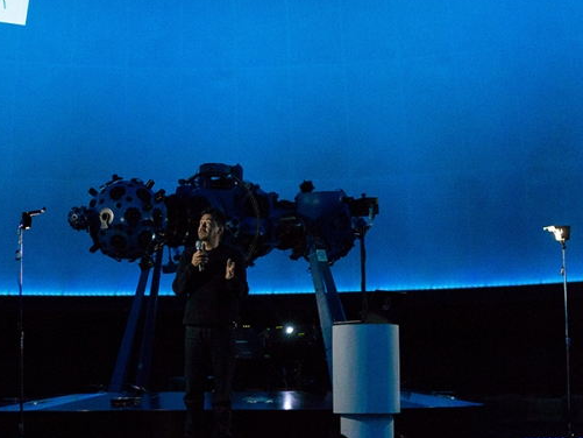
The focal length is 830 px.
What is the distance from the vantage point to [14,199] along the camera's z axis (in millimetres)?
15059

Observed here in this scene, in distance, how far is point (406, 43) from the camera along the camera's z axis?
15.1 meters

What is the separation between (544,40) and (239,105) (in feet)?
17.5

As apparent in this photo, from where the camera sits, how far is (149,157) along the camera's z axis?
15.4 m

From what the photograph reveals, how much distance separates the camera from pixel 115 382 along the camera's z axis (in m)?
9.47

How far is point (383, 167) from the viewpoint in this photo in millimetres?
15596

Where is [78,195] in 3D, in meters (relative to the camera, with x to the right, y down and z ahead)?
(-3.96, -0.45, 15.28)

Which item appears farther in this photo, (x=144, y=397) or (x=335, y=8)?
(x=335, y=8)

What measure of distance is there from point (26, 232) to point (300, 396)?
306 inches

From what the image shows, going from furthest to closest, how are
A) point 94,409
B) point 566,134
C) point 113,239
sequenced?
point 566,134 > point 113,239 > point 94,409

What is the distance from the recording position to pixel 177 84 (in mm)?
15291

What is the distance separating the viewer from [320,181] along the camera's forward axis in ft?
51.2

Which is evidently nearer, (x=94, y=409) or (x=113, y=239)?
(x=94, y=409)

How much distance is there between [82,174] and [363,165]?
17.1ft

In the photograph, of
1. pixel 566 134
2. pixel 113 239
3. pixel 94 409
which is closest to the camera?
pixel 94 409

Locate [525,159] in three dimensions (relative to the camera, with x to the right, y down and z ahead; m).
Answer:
(4.11, -1.04, 15.14)

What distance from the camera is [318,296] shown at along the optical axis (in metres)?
9.84

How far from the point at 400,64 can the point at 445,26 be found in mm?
978

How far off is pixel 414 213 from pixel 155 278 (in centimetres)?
690

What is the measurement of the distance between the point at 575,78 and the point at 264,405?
30.1 ft

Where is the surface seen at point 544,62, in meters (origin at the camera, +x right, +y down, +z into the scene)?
(4.25, -2.63, 14.63)

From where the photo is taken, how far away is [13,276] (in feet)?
50.3
